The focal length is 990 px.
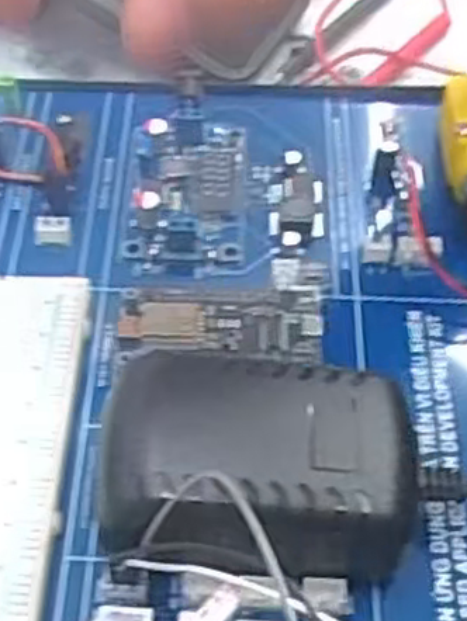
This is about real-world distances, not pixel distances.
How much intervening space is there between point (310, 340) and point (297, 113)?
119 millimetres

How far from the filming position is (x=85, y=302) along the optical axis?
300 millimetres

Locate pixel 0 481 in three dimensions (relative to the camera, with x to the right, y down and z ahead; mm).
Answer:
(-62, 46, 257)

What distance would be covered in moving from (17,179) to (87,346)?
7.8 centimetres

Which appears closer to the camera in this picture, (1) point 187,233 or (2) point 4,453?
(2) point 4,453

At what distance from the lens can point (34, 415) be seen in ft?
0.895

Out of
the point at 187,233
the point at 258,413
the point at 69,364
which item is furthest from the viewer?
the point at 187,233

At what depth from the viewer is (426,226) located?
12.87 inches

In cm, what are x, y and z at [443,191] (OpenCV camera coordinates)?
(6.9, -3.9, 33.6)

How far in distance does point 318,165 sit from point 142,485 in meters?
0.160

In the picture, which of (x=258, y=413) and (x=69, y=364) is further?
(x=69, y=364)

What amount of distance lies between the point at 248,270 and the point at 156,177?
0.048 metres

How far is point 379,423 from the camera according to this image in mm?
245

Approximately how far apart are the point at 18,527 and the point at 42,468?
0.062ft

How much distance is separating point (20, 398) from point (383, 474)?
106 mm

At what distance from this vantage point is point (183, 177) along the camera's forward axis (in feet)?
1.125

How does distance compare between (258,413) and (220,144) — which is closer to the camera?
(258,413)

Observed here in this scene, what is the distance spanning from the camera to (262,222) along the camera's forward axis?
1.095ft

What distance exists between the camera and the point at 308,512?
0.761 ft

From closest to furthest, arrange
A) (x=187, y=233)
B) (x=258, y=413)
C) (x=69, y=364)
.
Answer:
(x=258, y=413), (x=69, y=364), (x=187, y=233)

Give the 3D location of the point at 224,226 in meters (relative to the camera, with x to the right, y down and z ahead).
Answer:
(-0.003, -0.027, 0.330)

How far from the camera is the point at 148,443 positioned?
236 mm

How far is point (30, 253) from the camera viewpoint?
323 millimetres
